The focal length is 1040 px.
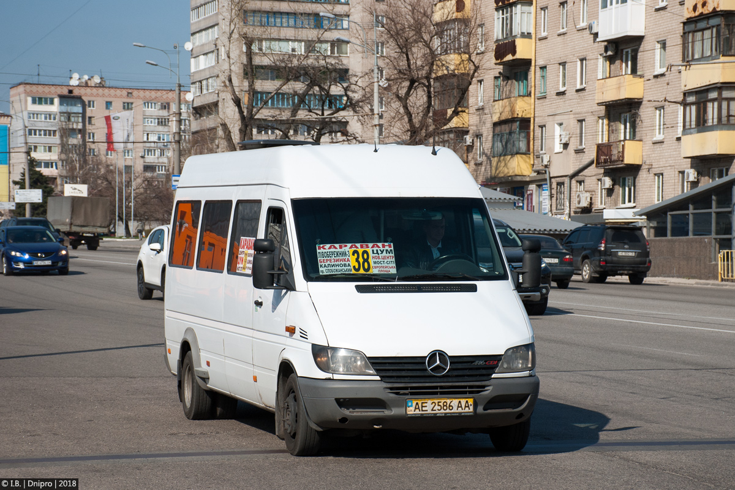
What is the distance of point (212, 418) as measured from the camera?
8.90 m

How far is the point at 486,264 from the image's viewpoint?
7582 mm

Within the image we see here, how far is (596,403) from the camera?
382 inches

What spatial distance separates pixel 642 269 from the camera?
3450 centimetres

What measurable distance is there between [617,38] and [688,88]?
240 inches

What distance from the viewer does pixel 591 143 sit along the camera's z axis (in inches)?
2180

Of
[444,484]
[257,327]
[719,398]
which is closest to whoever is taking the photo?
[444,484]

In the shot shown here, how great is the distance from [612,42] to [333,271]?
161ft

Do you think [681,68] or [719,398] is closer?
[719,398]

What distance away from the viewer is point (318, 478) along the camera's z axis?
6.40 meters

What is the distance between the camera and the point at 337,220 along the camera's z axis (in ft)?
24.8

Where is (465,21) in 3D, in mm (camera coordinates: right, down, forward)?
(5142, -11709, 54500)

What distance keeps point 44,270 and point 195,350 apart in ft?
84.4

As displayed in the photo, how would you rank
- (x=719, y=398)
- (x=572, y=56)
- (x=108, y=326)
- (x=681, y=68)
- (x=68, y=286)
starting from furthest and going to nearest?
(x=572, y=56), (x=681, y=68), (x=68, y=286), (x=108, y=326), (x=719, y=398)

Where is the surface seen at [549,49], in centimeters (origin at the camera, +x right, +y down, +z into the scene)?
(1030, -1103, 5891)

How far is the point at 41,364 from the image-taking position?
12.4 metres

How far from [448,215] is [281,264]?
1.30 metres

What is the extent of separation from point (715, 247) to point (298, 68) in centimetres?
2168

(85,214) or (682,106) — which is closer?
(682,106)

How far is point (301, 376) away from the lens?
6848mm

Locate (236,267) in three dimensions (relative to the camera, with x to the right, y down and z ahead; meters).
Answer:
(-1.03, 0.18, 8.20)

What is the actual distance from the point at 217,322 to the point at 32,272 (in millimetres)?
27970
